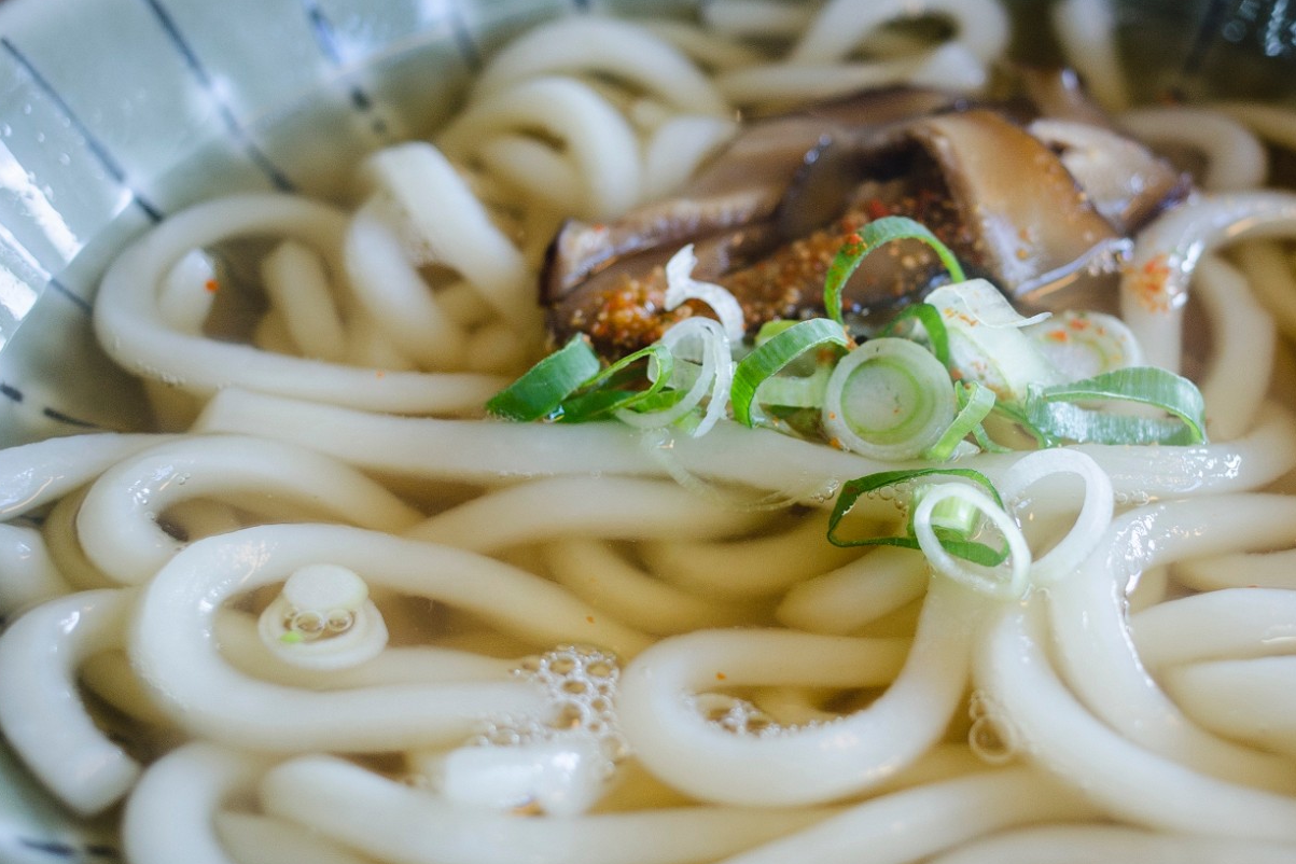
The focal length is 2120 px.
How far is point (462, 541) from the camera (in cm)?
23.2
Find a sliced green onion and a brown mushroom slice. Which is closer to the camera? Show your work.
Sliced green onion: at (1097, 427), depth ≈ 22.8 cm
Brown mushroom slice: at (726, 185), depth ≈ 26.2 cm
Comparison: 22.8 < 26.2
Closer: sliced green onion
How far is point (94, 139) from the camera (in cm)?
24.8
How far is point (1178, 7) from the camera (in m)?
0.282
